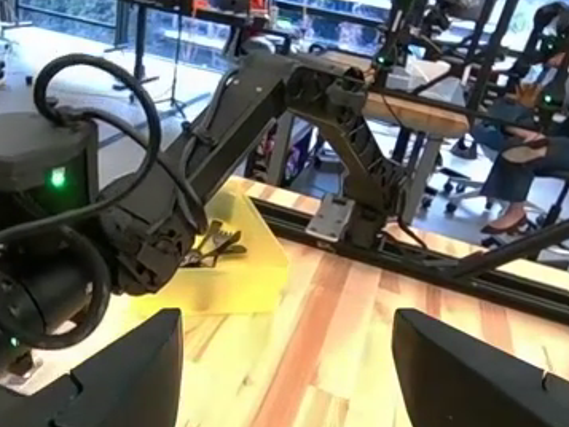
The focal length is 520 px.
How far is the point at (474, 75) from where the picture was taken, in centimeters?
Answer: I'd estimate 250.7 cm.
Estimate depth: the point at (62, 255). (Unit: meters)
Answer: Roughly 0.288 m.
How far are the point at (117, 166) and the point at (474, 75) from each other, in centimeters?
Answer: They're about 191.3 cm apart.
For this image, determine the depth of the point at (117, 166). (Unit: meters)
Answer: I'd estimate 2.908 m.
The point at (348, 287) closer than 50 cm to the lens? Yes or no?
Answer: No
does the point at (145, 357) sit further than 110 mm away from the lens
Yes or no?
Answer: No
